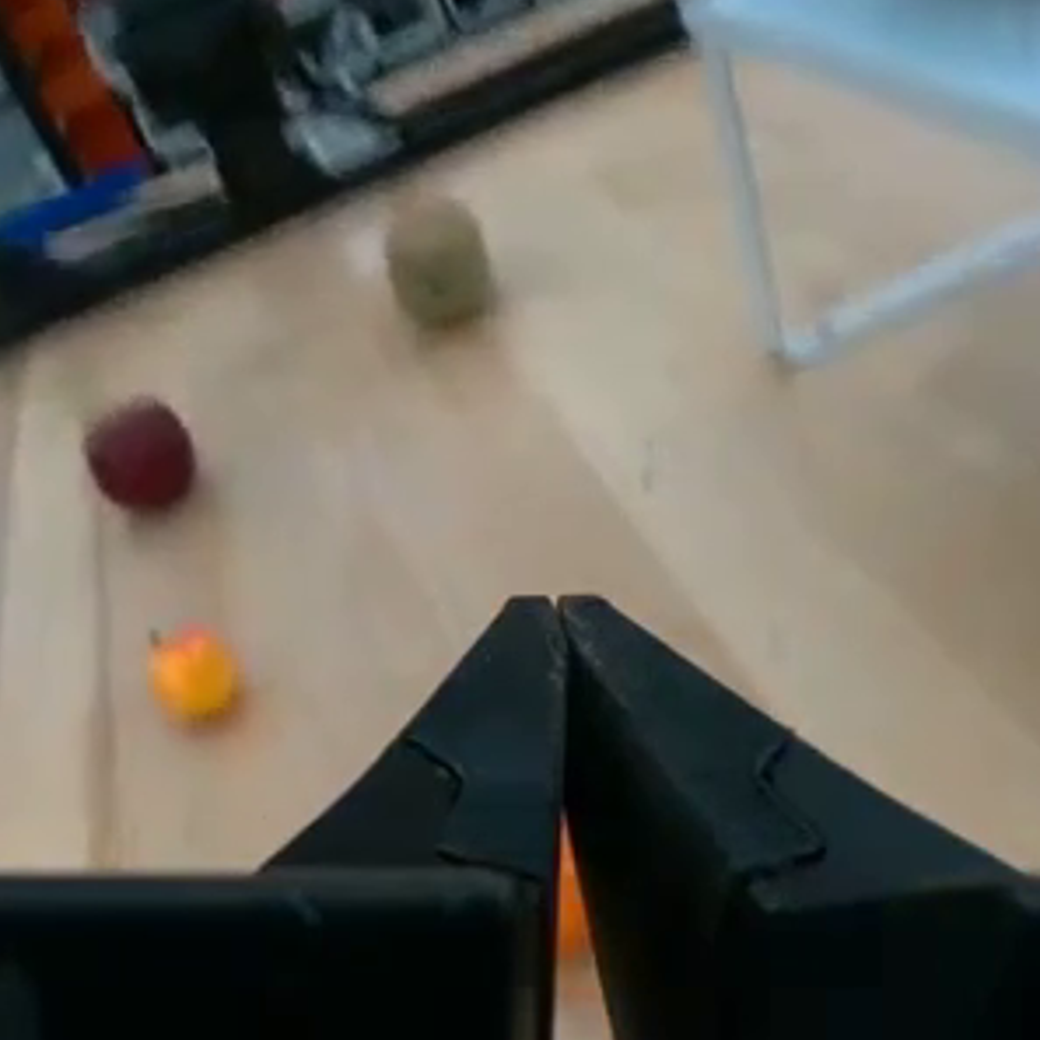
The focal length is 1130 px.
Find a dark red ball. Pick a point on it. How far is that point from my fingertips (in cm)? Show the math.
Where the fingertips would meet: pixel (550, 637), depth ≈ 10.9 cm
Dark red ball: pixel (134, 442), depth ≈ 46.2 cm
Forward = object depth - fingertip depth = 46.2 - 10.9 = 35.3 cm
Right of the fingertips ≈ -13.6 cm
Down from the fingertips ≈ -2.0 cm
Straight-line distance = sqrt(forward^2 + right^2 + down^2) = sqrt(35.3^2 + (-13.6)^2 + (-2.0)^2) = 37.9 cm
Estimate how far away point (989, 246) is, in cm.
42.6
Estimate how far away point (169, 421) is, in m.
0.471
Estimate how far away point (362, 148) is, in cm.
70.1
